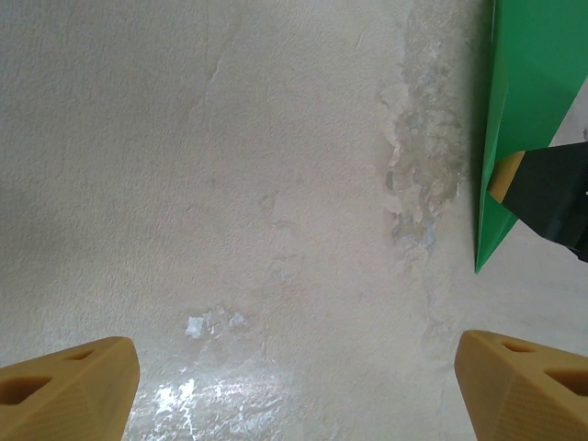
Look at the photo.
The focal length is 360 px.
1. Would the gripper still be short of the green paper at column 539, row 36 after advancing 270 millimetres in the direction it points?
No
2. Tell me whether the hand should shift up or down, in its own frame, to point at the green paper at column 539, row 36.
Go up.
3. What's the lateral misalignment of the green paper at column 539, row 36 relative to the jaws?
17.3 centimetres right, more or less.
